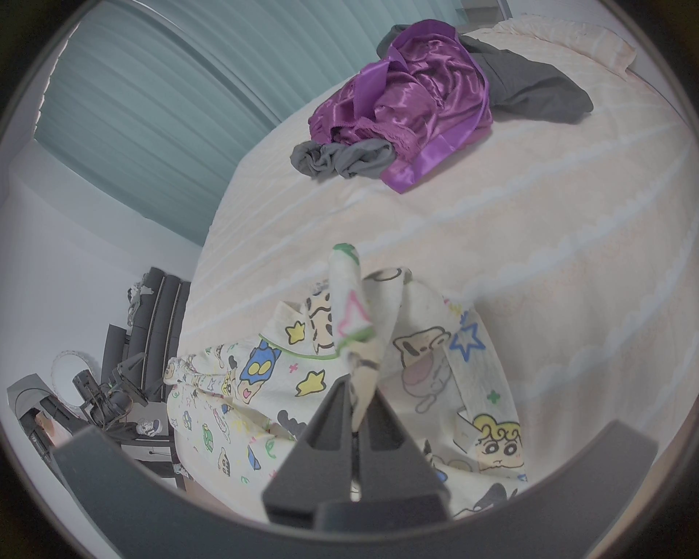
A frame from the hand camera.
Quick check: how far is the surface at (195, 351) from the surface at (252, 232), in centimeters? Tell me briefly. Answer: Close to 28.3 centimetres.
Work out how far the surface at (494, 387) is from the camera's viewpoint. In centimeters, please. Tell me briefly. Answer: Roughly 8.8 centimetres from the viewpoint.
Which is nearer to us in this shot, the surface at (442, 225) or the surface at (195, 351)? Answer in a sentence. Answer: The closer one is the surface at (442, 225).
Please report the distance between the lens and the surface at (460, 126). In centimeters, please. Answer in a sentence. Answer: The surface at (460, 126) sits about 14.3 centimetres away.
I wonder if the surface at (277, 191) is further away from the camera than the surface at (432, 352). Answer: yes
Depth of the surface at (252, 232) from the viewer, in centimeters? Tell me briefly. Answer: Depth: 35.3 centimetres.
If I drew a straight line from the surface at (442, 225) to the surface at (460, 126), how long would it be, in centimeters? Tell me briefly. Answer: Best guess: 11.5 centimetres.
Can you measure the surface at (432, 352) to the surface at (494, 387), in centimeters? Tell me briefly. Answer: Around 4.7 centimetres, point to point.
